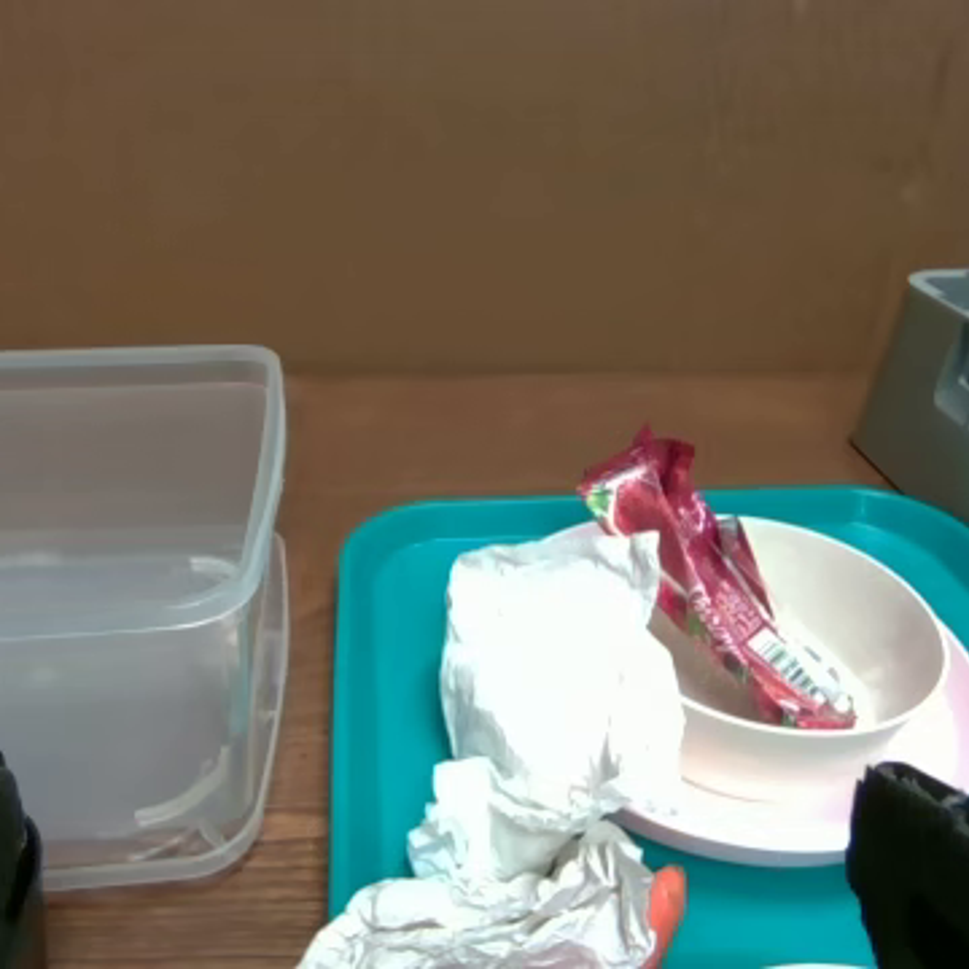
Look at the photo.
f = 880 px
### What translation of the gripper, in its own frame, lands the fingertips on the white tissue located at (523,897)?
Right: 0.9 in, then down: 5.1 in, then forward: 3.6 in

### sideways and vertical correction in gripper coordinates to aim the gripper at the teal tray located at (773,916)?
Right: 4.0 in, then down: 6.2 in

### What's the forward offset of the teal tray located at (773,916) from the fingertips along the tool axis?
4.2 in

